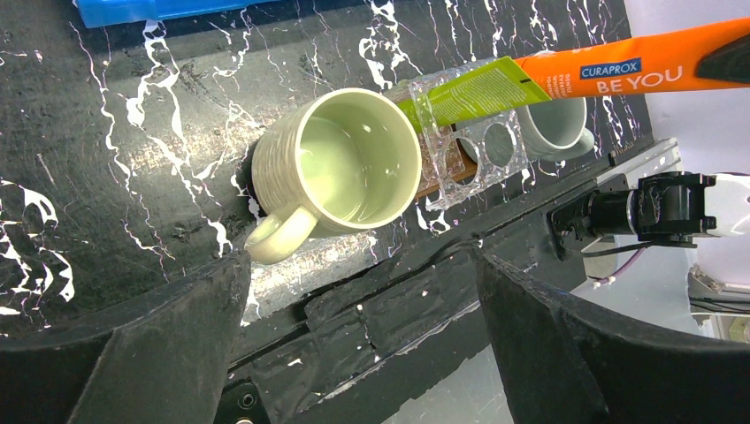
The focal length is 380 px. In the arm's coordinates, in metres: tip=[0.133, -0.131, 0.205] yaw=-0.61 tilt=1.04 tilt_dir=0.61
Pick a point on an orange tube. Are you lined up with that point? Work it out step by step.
Orange tube: pixel (639, 65)
Where the gripper would land if lowered straight down: (287, 253)
Offset right in the picture ≈ 0.161 m
Offset up in the picture ≈ 0.106 m
Picture right, in the arm's axes = (cos(yaw), sin(yaw)) = (cos(-0.61), sin(-0.61)) = (0.820, -0.573)
Picture up, in the arm's axes = (-sin(yaw), cos(yaw)) = (0.573, 0.820)
Move = offset right × picture right + offset up × picture up = 0.161 × (0.820, -0.573) + 0.106 × (0.573, 0.820) = (0.193, -0.005) m
New position = tip + move = (0.133, -0.131) + (0.193, -0.005) = (0.326, -0.136) m
Distance to move = √(0.193² + (-0.005)²) = 0.193 m
Lined up (within 0.02 m)? 0.193 ≥ 0.02, so no
